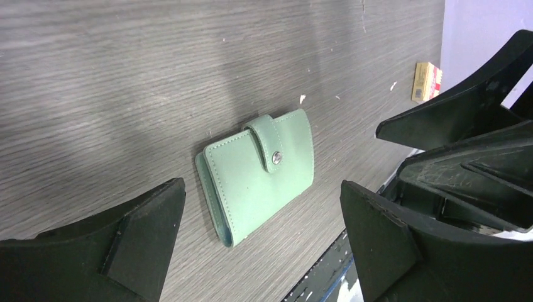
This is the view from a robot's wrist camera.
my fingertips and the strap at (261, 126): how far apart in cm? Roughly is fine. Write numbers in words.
six centimetres
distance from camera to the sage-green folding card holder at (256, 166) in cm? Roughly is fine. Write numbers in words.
twenty centimetres
